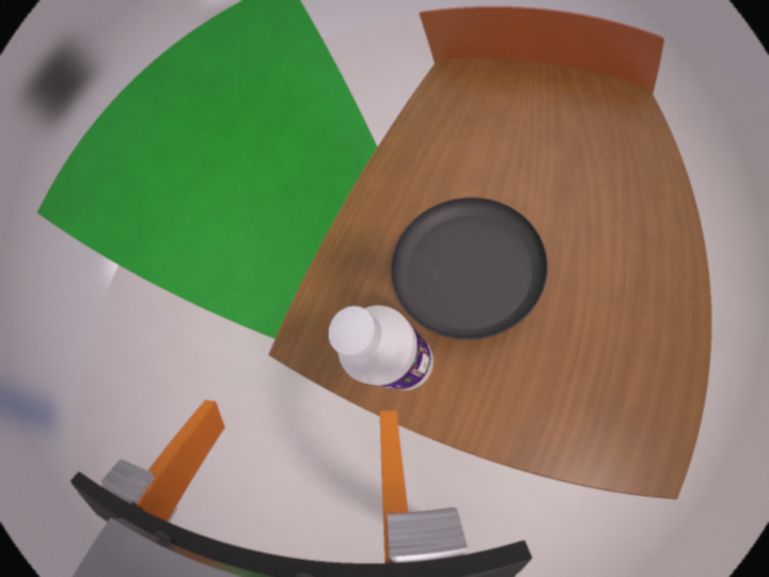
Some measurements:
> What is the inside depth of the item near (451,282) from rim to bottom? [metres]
0.017 m
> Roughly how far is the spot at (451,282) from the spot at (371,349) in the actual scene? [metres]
0.146 m
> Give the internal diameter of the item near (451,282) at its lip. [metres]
0.159 m
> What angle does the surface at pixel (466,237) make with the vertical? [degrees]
90°
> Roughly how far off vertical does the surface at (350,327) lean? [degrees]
90°
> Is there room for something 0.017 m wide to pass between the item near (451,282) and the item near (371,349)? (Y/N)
N
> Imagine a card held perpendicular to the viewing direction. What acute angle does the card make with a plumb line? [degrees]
60°
